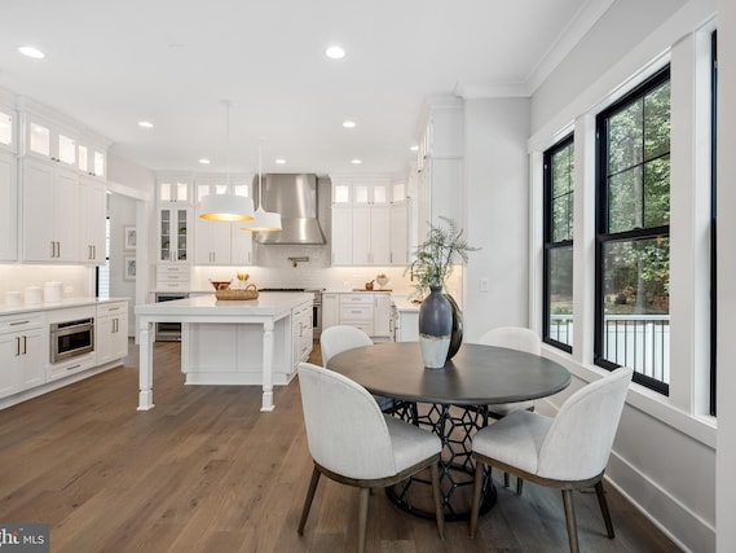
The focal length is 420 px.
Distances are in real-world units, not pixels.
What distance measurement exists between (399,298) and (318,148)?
2.31m

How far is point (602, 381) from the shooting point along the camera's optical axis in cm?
157

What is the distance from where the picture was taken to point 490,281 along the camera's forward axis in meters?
3.72

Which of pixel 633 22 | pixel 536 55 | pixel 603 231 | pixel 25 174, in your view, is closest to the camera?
pixel 633 22

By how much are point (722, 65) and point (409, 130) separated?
4165 millimetres

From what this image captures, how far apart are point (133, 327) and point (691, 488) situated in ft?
25.4

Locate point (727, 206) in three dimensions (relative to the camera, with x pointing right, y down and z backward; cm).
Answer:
(86, -17, -100)

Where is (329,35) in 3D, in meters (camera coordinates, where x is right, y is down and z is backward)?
(-0.27, -1.68, -2.96)

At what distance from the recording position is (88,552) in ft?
5.91

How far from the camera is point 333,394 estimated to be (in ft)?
5.33

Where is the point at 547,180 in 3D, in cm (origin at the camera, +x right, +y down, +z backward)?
(156, -83, -364)

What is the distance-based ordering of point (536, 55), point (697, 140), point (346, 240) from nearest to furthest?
point (697, 140), point (536, 55), point (346, 240)

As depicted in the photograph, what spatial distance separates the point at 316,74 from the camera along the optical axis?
3546 mm

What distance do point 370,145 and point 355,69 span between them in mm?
2175

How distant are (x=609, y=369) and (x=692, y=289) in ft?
3.16

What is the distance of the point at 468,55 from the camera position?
321cm

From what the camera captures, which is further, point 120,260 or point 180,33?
point 120,260

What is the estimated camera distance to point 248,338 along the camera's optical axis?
440 centimetres

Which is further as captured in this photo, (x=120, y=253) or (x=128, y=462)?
(x=120, y=253)

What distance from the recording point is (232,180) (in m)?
7.26

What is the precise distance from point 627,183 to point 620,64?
2.18 feet

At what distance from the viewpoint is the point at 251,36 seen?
2.99m

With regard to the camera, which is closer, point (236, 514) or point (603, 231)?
point (236, 514)
